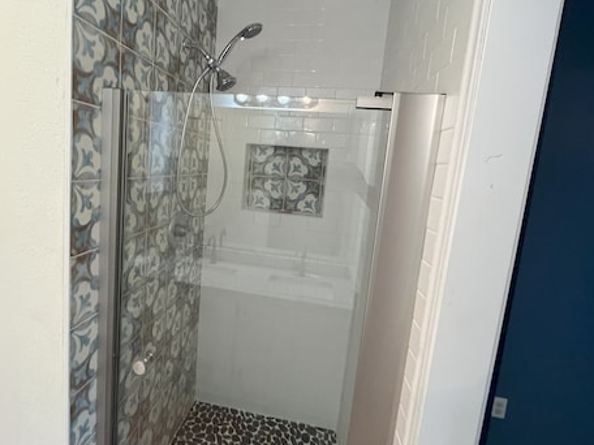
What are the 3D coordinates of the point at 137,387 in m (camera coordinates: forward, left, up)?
(1.28, 0.66, -0.67)

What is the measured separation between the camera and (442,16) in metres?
0.89

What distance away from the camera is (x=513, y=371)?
1.91 meters

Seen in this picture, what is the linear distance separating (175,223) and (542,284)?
184 centimetres

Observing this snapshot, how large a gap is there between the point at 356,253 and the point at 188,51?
1347mm

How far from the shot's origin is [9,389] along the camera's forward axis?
89 centimetres

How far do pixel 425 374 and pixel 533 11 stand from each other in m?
0.73

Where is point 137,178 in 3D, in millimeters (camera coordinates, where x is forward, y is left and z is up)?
(1090, 582, 159)

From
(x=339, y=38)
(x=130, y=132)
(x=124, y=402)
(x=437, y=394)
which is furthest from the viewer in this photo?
(x=339, y=38)

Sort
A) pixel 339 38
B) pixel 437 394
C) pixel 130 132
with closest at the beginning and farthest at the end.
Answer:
pixel 437 394
pixel 130 132
pixel 339 38

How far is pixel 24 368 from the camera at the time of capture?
34.4 inches

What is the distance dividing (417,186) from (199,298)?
1.51 metres

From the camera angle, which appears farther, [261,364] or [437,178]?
[261,364]

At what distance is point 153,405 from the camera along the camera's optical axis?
4.82ft

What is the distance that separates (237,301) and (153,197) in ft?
3.07

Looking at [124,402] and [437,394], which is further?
[124,402]

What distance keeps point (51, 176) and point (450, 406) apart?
3.61 ft

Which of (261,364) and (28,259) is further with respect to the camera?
(261,364)

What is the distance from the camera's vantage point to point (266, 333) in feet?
6.54

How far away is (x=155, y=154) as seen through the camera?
4.01 feet

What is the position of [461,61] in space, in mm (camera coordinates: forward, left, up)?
(705, -331, 335)

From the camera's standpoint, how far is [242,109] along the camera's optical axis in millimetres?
1740

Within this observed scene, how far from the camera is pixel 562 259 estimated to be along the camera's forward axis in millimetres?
1788
